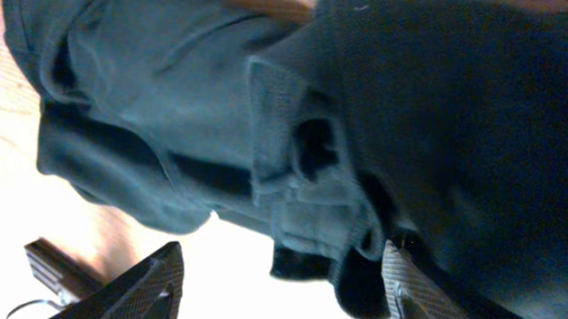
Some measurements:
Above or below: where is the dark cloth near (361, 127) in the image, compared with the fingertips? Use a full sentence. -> The dark cloth near (361, 127) appears above the fingertips in the image.
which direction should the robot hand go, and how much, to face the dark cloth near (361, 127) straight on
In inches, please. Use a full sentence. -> Lining the jaws up with the dark cloth requires a translation of 1.2in to the right and 1.5in up.
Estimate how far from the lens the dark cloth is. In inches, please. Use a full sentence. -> The z-distance from the camera to the dark cloth is 4.2in.
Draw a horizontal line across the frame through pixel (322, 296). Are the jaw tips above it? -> Yes.
